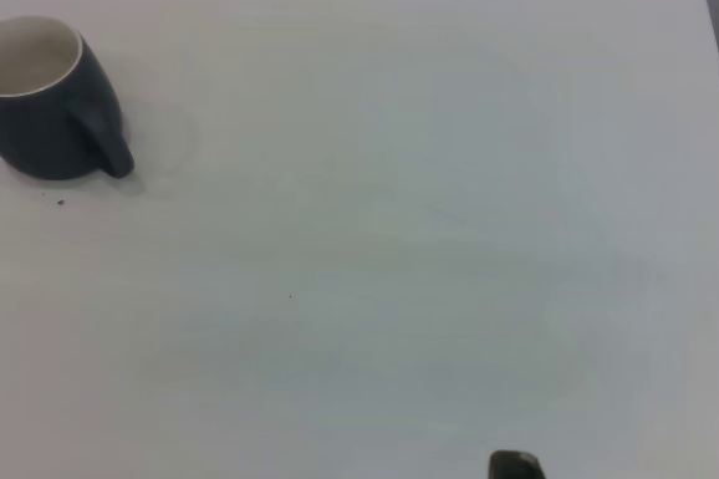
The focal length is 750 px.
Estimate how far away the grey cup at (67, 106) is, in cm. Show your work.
Physical size ≈ 11.0 cm
Edges: (67, 25), (67, 179)
Size in the image = 179 − 25 = 154 px
Depth = focal length × physical size ÷ size in the image = 750 × 11.0 ÷ 154 = 53.6 cm
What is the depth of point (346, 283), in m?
0.530
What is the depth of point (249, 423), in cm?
48.0
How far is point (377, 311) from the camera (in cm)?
52.0
